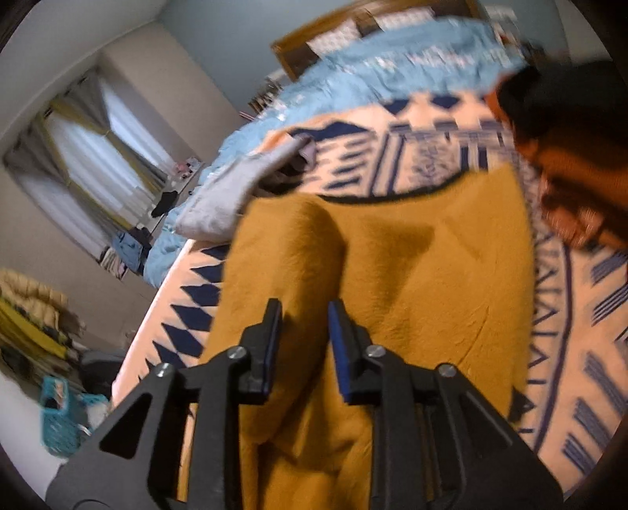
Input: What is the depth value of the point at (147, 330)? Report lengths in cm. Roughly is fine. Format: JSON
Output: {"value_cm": 38}
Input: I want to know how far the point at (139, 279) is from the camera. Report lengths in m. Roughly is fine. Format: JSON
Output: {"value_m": 1.87}
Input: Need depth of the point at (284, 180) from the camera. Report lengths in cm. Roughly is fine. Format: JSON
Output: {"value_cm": 37}
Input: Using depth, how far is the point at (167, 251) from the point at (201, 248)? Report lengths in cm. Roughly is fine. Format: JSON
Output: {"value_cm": 63}
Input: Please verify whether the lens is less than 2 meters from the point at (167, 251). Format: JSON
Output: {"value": true}
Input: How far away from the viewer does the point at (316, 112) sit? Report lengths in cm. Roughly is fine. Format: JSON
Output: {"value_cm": 81}
